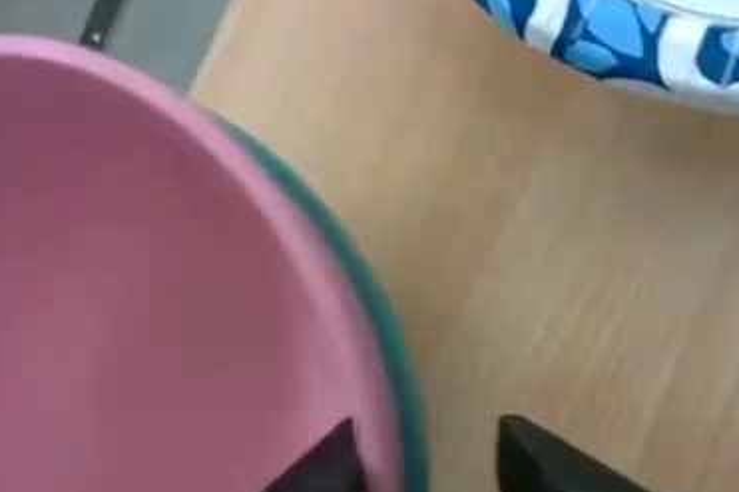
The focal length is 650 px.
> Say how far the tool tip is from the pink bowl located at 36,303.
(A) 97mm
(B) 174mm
A
